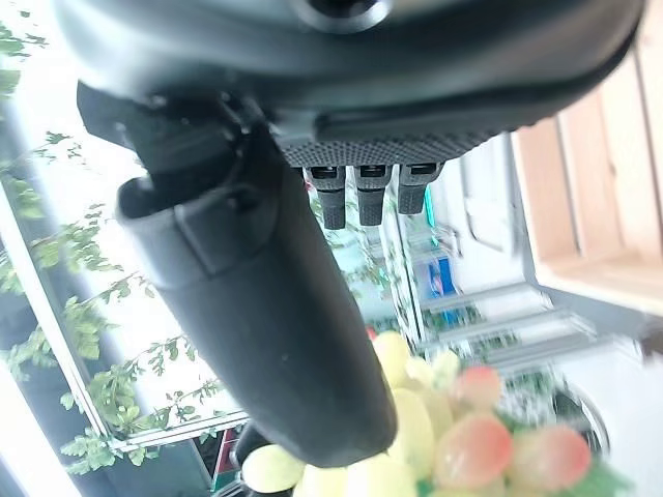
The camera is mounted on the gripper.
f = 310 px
> Measure how far the spot at pixel (363, 121) and the spot at pixel (337, 357) are from each other. I need it in mm.
Approx. 62 millimetres
> What's the depth to the spot at pixel (337, 357) (mm)?
Approx. 89 millimetres
> What's the depth to the spot at pixel (363, 121) (mm)?
Approx. 61 millimetres
> Quick one: depth of the spot at pixel (380, 406) (mm)?
Approx. 105 millimetres
> The spot at pixel (575, 261) and the spot at pixel (235, 338): which is further from the camera?
The spot at pixel (575, 261)
